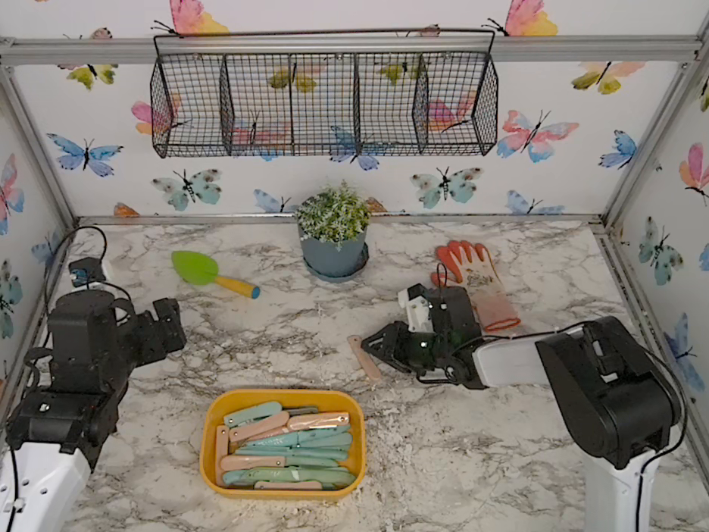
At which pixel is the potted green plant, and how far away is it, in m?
(333, 221), 1.010 m
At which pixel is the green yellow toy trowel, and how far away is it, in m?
(198, 267), 1.161 m
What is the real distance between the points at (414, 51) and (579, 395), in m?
0.629
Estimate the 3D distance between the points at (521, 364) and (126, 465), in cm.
61.4
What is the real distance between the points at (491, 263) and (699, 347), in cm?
38.7
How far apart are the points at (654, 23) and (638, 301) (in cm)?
52.2
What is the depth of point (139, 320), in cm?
68.1
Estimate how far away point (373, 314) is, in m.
1.084
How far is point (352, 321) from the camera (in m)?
1.069
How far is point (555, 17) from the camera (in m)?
0.939
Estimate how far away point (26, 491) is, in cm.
47.4
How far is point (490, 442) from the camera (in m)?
0.923
